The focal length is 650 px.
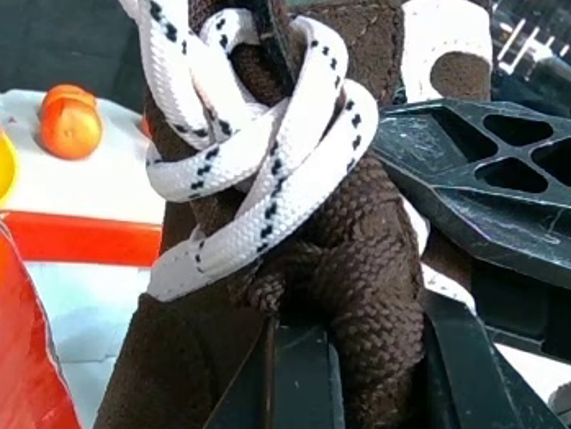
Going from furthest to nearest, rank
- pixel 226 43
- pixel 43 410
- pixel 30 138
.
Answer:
pixel 30 138 → pixel 43 410 → pixel 226 43

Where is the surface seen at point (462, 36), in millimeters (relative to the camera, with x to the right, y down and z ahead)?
(32, -32, 118)

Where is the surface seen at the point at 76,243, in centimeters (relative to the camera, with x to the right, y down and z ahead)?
(-9.0, 1.3, 28.2)

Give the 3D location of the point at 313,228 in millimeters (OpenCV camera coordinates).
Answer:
(3, 2, 80)

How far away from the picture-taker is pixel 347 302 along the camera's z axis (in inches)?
2.90

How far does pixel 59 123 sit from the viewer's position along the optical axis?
1.621 ft

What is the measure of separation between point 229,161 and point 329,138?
0.01m

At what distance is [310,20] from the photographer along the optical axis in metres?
0.09

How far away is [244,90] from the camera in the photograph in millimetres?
86

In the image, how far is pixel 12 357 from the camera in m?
0.22

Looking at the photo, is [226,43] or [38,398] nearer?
[226,43]

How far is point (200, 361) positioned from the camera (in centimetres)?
9.3

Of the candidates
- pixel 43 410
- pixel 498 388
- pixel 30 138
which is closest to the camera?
pixel 498 388

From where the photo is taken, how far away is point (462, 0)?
11.8 cm

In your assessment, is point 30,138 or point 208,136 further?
point 30,138

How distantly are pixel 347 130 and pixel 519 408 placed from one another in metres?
0.04

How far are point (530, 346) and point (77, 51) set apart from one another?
53.4 cm

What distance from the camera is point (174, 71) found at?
79 mm

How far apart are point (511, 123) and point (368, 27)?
2.8cm

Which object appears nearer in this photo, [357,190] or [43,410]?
[357,190]

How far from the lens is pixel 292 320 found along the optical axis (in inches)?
2.99

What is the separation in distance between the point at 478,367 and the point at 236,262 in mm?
32
